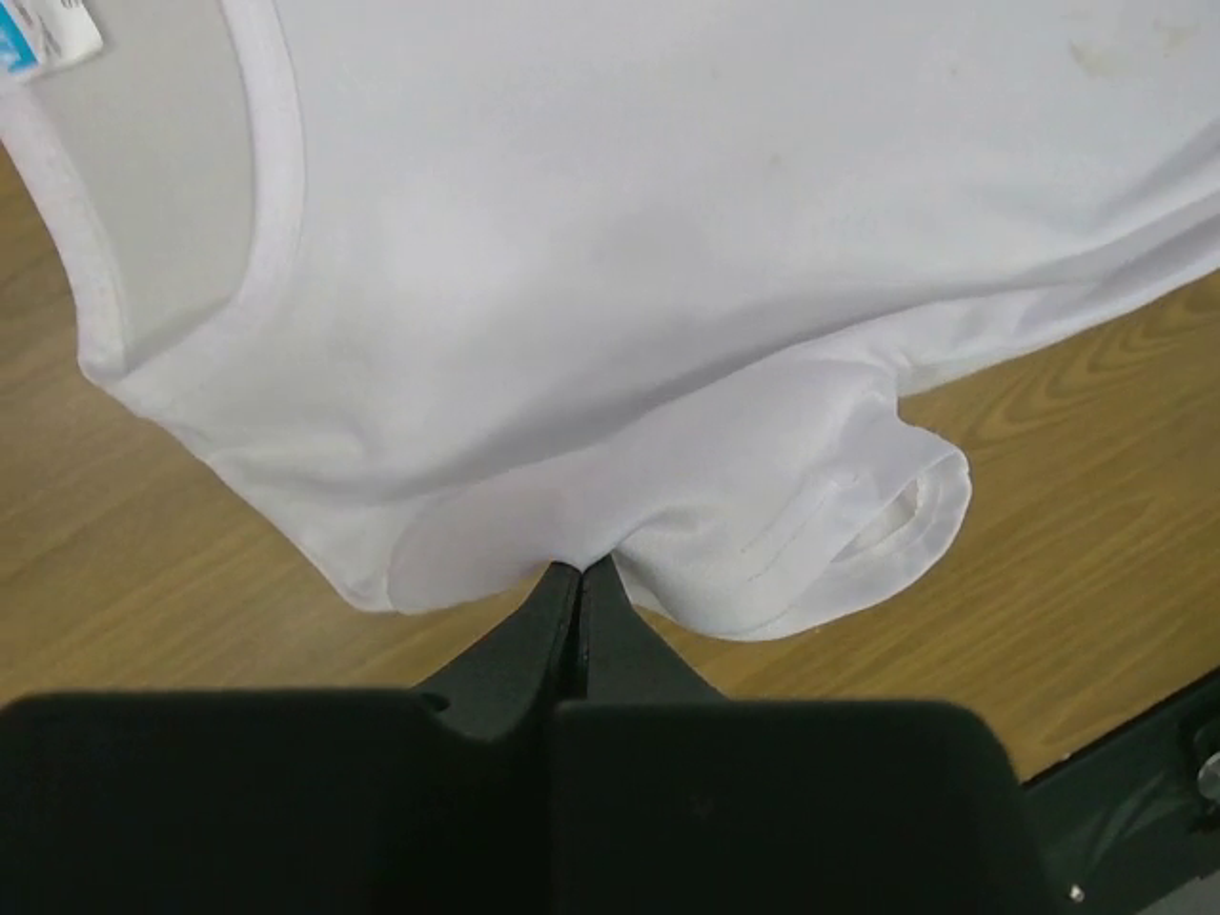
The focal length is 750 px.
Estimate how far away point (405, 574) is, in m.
0.258
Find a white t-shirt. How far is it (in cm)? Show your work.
Position in the image: (509, 286)
Edges: (81, 319), (1104, 319)
Apparent size = 1104 − 81 = 1023 px
True size ≈ 35.2 cm
Distance from the camera = focal length × true size / apparent size = 750 × 35.2 / 1023 = 25.8 cm
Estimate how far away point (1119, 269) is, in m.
0.278
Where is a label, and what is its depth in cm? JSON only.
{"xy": [48, 37], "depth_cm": 20.1}
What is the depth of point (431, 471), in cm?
25.4
